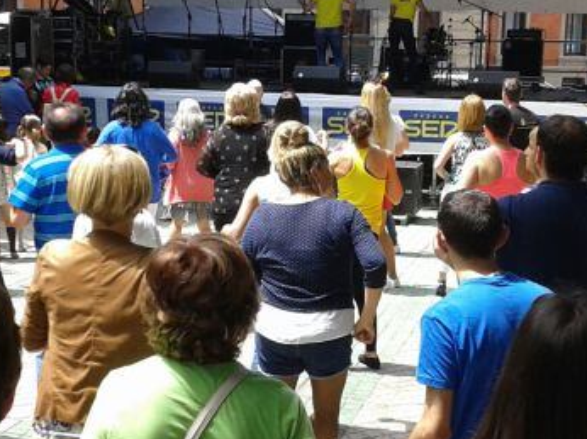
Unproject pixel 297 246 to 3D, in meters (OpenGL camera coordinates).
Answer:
(0.02, -0.11, -4.60)

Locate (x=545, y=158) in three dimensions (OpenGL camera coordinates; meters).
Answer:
(1.01, 0.24, -4.65)

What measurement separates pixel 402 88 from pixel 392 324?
1081 centimetres

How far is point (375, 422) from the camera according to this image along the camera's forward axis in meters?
6.43

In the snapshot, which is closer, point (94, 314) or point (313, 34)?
point (94, 314)

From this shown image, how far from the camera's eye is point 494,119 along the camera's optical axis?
22.2 ft

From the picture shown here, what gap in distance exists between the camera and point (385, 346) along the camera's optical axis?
8.09 metres

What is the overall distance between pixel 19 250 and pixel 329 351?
711cm

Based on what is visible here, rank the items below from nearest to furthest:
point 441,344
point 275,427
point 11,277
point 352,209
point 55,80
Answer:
point 275,427
point 441,344
point 352,209
point 11,277
point 55,80

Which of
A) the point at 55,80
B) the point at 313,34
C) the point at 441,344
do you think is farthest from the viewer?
the point at 313,34

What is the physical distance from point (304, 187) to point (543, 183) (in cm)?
96

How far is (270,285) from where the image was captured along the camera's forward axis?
4.71m

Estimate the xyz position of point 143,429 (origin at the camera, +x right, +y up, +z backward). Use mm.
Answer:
(-325, -455, -2449)

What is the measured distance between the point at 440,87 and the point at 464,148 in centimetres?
1120

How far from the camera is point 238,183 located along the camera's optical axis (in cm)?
722

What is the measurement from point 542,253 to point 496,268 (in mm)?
1040

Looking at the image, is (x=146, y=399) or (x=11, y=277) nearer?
(x=146, y=399)

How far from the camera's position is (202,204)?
9.15 m

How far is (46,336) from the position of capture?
347cm

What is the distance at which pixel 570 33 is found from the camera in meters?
45.4

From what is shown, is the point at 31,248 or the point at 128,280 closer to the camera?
the point at 128,280

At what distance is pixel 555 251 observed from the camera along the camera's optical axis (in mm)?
4555

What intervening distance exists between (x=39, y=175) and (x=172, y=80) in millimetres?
14529
